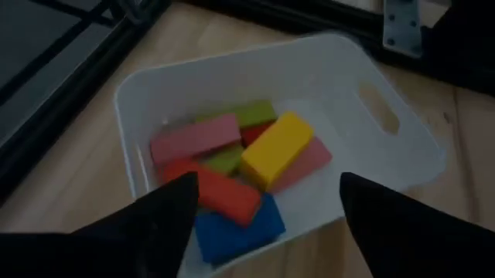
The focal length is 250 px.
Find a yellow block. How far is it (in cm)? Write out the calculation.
Position in the image: (271, 154)
Edge pixels: (260, 136), (291, 162)
Span in pixels = sqrt((291 - 260)^2 + (162 - 136)^2) = 40 px
Real span ≈ 2.9 cm
Depth = focal length * real span / span in pixels = 250 * 2.9 / 40 = 18.1 cm
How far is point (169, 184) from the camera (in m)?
0.091
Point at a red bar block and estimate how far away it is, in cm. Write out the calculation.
Position in the image: (227, 196)
Edge pixels: (201, 205), (217, 173)
Span in pixels = sqrt((217 - 201)^2 + (205 - 173)^2) = 36 px
Real span ≈ 2.4 cm
Depth = focal length * real span / span in pixels = 250 * 2.4 / 36 = 16.7 cm
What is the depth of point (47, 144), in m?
0.221
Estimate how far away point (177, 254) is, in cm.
8.3
